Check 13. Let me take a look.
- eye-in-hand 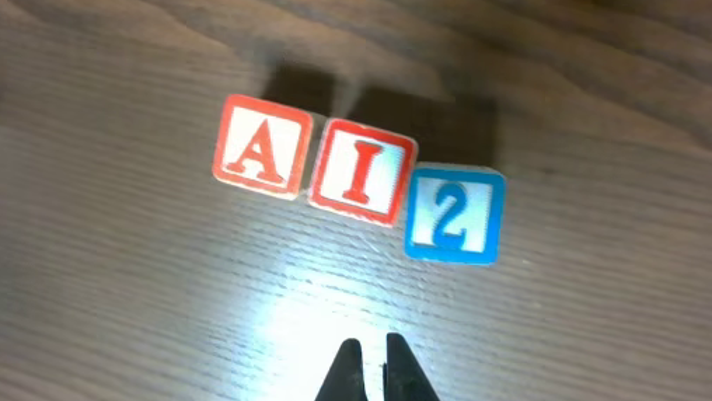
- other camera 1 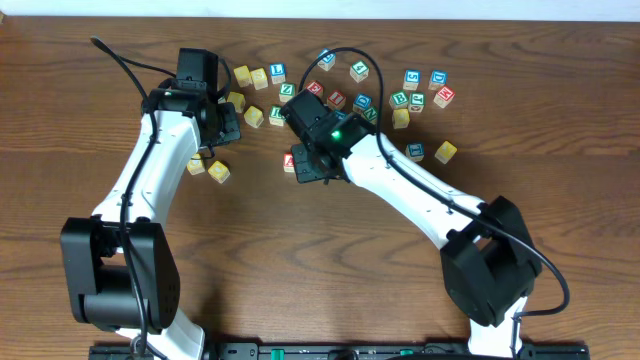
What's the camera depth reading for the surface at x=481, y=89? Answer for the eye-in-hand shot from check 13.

0.168 metres

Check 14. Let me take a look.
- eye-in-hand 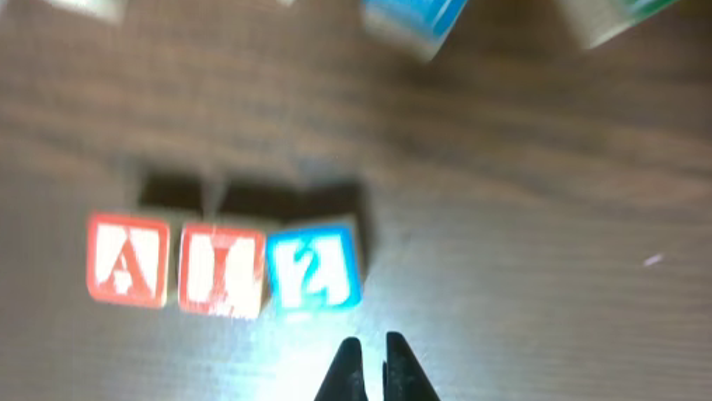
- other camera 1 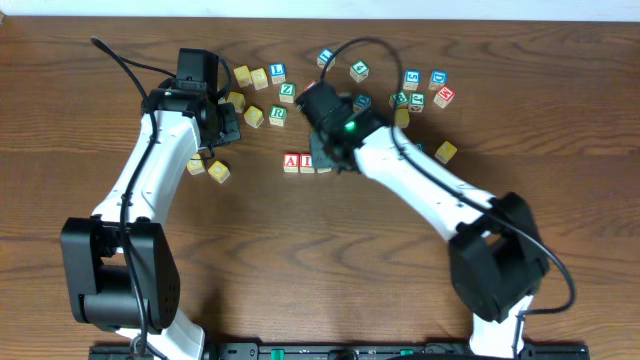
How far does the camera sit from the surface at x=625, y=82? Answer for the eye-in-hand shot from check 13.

0.161 metres

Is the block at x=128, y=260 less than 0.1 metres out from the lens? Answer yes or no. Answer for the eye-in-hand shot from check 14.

No

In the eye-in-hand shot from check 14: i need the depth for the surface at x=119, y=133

0.190 metres

